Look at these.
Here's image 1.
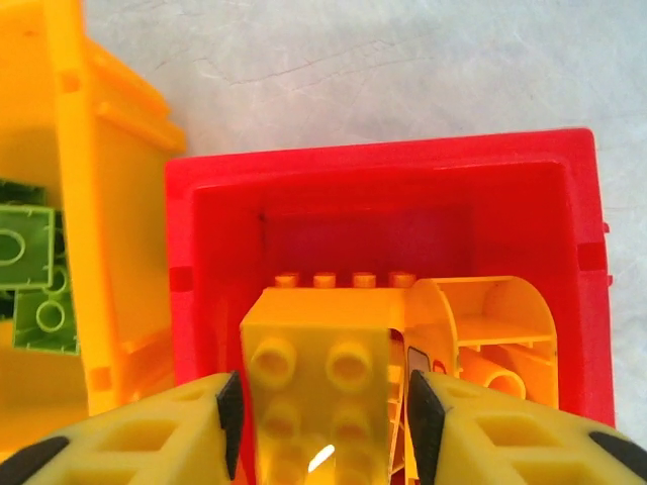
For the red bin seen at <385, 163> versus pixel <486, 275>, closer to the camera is the red bin seen at <385, 163>.
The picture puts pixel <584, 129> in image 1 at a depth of 105 mm.
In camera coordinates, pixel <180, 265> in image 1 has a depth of 112 mm.
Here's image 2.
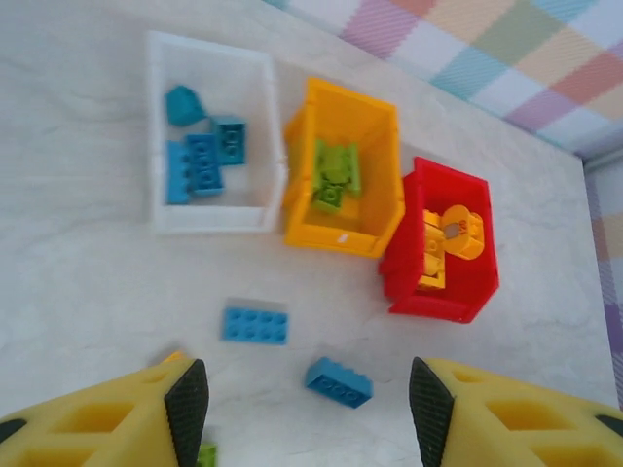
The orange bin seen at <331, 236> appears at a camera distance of 413 mm.
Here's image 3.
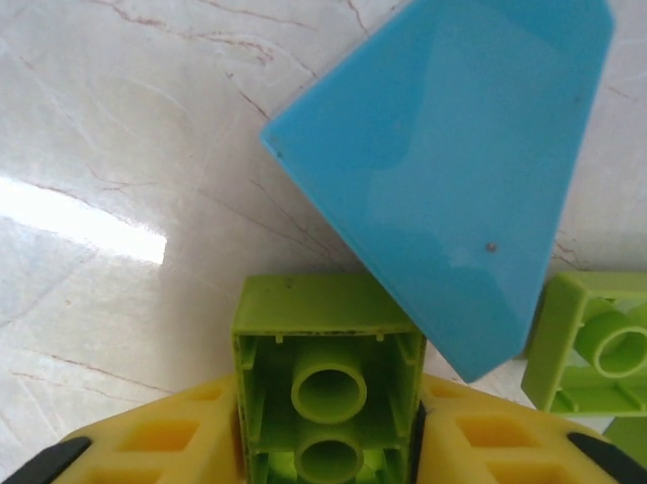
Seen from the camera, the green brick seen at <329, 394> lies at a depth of 72 mm.
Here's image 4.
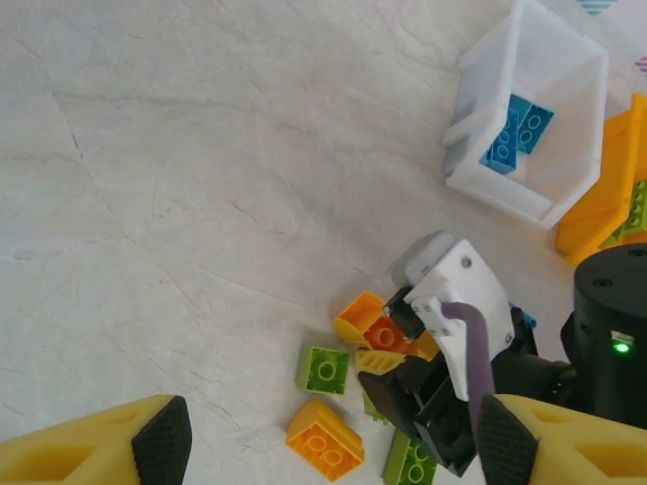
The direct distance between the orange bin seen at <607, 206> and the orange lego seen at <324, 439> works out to 331 mm.
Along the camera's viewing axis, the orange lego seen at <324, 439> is 298 mm out.
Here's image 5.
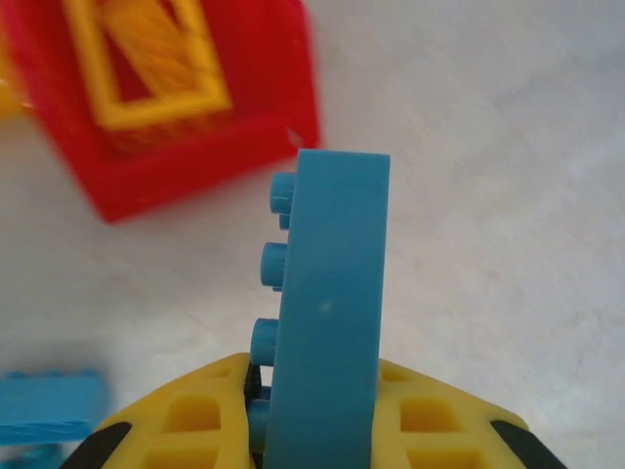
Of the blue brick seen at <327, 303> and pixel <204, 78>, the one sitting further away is pixel <204, 78>.
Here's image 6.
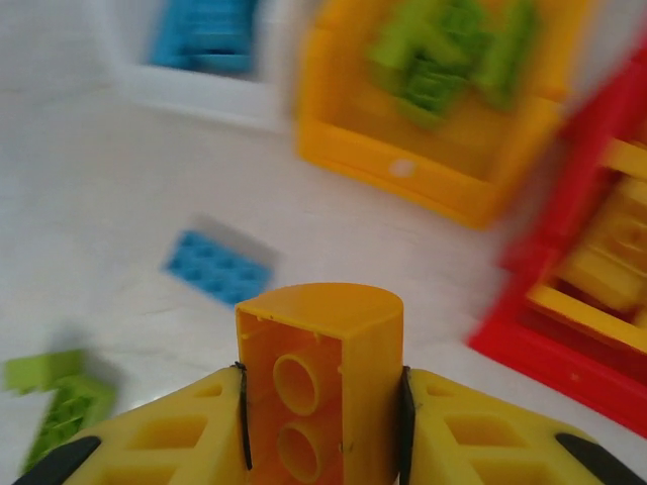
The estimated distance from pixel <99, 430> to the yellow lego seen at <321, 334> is 40 mm.
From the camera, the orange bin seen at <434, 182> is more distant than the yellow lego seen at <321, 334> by 141 mm.
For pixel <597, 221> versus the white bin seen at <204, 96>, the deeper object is the white bin seen at <204, 96>.
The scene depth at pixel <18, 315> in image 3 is 83 mm.
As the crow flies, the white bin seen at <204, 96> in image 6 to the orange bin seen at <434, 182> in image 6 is 152 mm.
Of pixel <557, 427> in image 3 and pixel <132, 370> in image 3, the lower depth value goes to pixel <557, 427> in image 3.
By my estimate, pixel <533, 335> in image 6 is 190 mm from the camera.
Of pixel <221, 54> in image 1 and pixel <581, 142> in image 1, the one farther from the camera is pixel <221, 54> in image 1.
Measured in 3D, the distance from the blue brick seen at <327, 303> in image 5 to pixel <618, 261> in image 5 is 286 mm.
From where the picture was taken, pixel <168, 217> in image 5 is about 219 mm away.
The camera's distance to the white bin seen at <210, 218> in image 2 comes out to 363 mm.
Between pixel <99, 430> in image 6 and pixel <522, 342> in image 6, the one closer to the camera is pixel <99, 430> in image 6.
